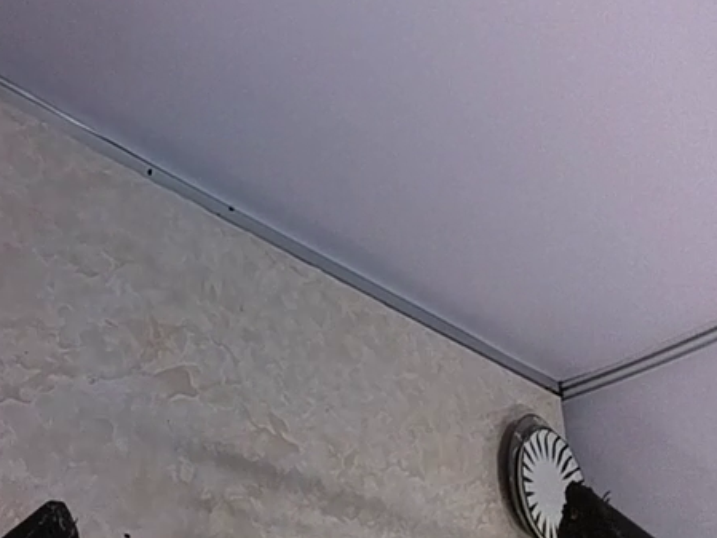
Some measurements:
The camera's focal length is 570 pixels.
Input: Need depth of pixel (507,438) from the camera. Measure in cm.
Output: 81.6
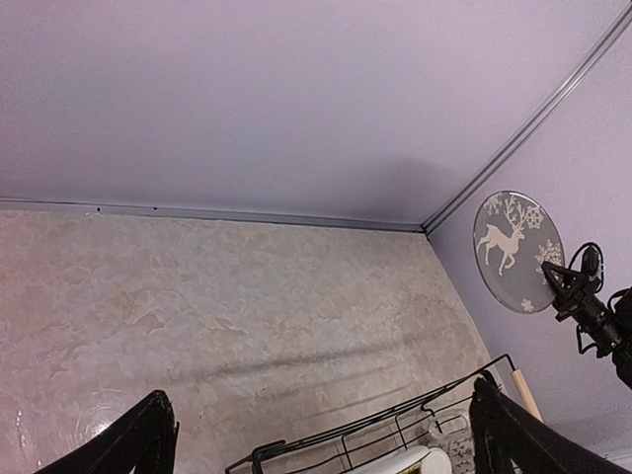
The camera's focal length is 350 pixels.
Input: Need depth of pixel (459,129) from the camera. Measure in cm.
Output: 72.0
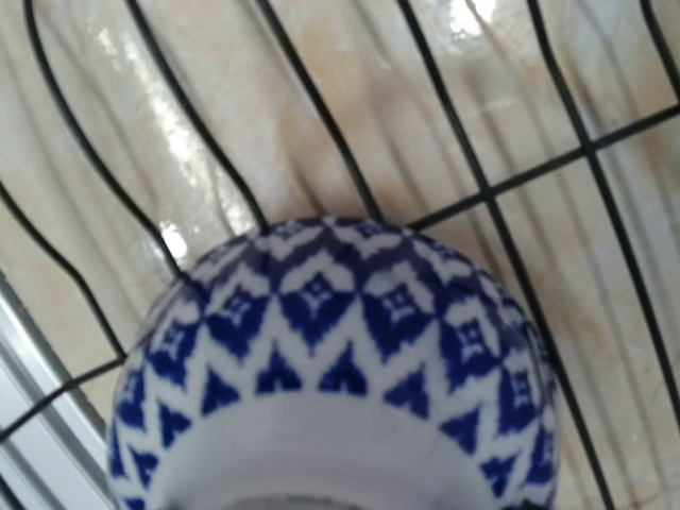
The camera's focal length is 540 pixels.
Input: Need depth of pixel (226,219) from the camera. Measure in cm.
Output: 15.5
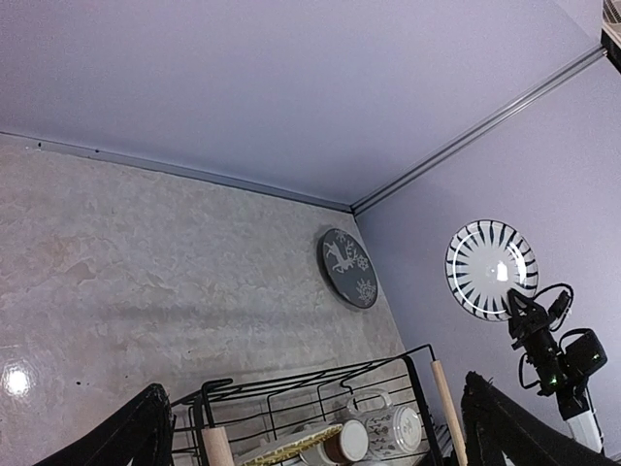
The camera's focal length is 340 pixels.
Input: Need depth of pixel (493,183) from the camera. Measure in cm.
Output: 85.1
